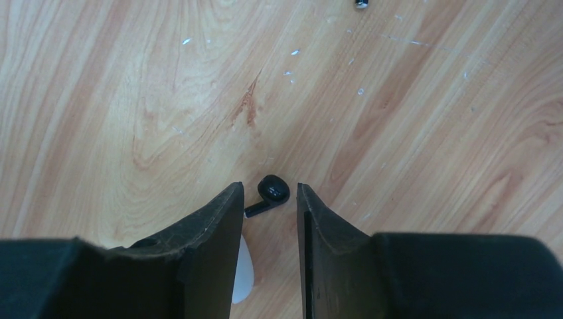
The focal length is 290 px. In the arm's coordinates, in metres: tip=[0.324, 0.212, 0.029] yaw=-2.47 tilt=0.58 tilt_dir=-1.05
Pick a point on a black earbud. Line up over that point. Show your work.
Black earbud: at (273, 189)
Going straight down, the gripper lands at: (266, 185)
Error right in the picture ≈ 0.003 m
Error up in the picture ≈ -0.002 m
Picture right, in the arm's axes = (cos(yaw), sin(yaw)) = (cos(-2.47), sin(-2.47)) = (-0.783, -0.622)
Picture up, in the arm's axes = (-sin(yaw), cos(yaw)) = (0.622, -0.783)
Move = error right × picture right + error up × picture up = 0.003 × (-0.783, -0.622) + (-0.002) × (0.622, -0.783) = (-0.004, 0.000) m
New position = tip + move = (0.324, 0.212) + (-0.004, 0.000) = (0.320, 0.212) m
Length of the move = √((-0.004)² + 0.000²) = 0.004 m
Lined up before moving (within 0.02 m)? 0.004 < 0.02, so yes
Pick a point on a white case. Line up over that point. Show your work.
White case: at (243, 279)
Going straight down, the gripper lands at: (266, 185)
Error right in the picture ≈ -0.015 m
Error up in the picture ≈ -0.052 m
Picture right, in the arm's axes = (cos(yaw), sin(yaw)) = (cos(-2.47), sin(-2.47)) = (-0.783, -0.622)
Picture up, in the arm's axes = (-sin(yaw), cos(yaw)) = (0.622, -0.783)
Move = error right × picture right + error up × picture up = -0.015 × (-0.783, -0.622) + (-0.052) × (0.622, -0.783) = (-0.021, 0.050) m
New position = tip + move = (0.324, 0.212) + (-0.021, 0.050) = (0.303, 0.262) m
Length of the move = √((-0.021)² + 0.050²) = 0.054 m
Lined up before moving (within 0.02 m)? 0.054 ≥ 0.02, so no
